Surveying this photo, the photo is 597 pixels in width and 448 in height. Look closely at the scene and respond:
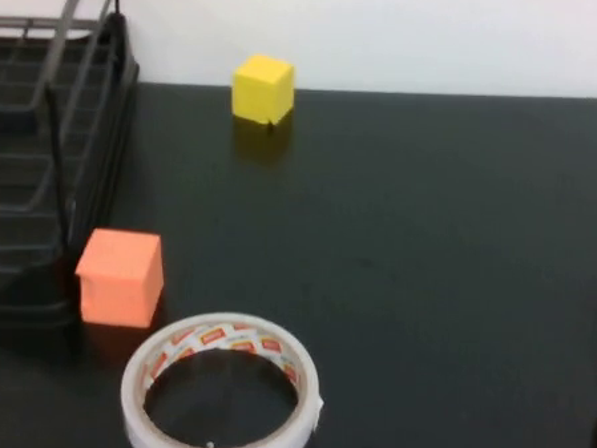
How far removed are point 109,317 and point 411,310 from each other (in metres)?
0.175

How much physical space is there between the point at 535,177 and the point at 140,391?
346mm

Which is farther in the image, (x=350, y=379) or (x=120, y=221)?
(x=120, y=221)

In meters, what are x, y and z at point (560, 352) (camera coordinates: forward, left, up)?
(0.460, -0.151, -0.075)

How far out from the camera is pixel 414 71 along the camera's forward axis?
70.1 cm

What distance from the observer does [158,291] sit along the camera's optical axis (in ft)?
1.551

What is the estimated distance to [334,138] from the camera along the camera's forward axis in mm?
625

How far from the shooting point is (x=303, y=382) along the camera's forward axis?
1.338 feet

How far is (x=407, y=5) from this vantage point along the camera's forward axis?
66.8 centimetres

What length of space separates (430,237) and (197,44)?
27.7 cm

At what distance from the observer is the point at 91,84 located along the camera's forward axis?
0.625 m

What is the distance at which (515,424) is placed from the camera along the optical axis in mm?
416

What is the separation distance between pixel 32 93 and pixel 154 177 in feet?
0.412

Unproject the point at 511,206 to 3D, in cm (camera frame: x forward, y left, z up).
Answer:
(57.0, -15.1, 1.2)

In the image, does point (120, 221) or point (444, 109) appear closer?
point (120, 221)

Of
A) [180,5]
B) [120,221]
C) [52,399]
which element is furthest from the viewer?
[180,5]

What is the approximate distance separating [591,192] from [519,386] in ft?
0.697

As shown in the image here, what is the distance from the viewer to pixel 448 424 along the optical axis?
41.4cm

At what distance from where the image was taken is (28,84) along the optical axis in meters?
0.628

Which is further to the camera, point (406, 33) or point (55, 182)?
point (406, 33)

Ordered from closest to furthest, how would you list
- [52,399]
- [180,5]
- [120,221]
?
[52,399] < [120,221] < [180,5]

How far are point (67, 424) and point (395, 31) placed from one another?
1.407 ft

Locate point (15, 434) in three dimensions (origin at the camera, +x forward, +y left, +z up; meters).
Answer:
(0.396, 0.137, -0.102)
